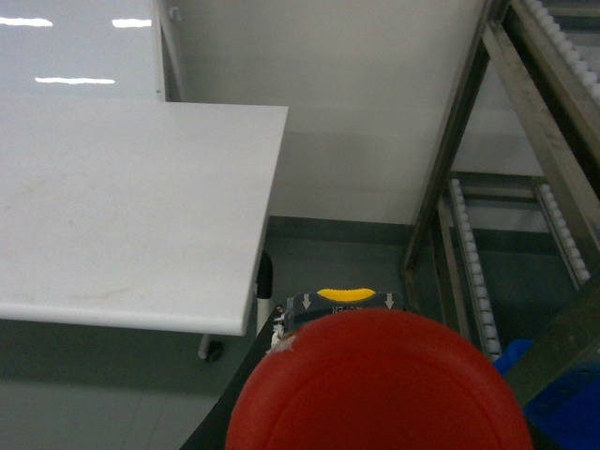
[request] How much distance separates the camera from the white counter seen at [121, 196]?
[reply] 54.4 centimeters
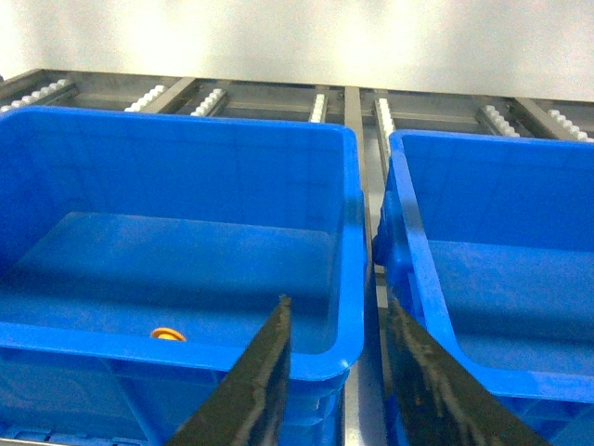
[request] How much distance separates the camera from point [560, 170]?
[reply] 44.3 centimeters
